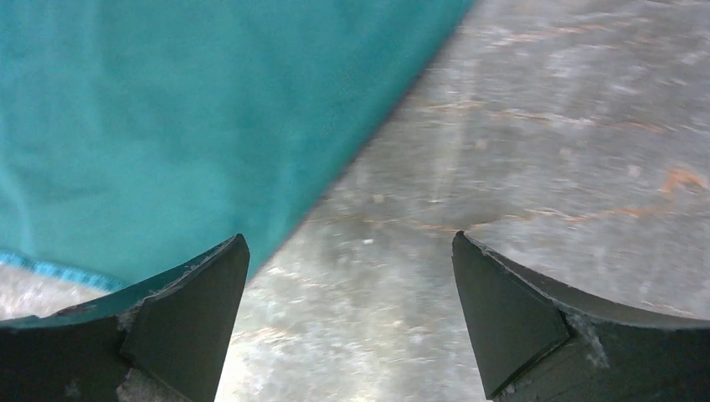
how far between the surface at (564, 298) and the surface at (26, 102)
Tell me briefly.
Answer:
It's about 278 mm.
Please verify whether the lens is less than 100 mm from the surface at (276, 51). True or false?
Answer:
false
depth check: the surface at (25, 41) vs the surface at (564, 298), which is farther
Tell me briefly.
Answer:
Looks like the surface at (25, 41).
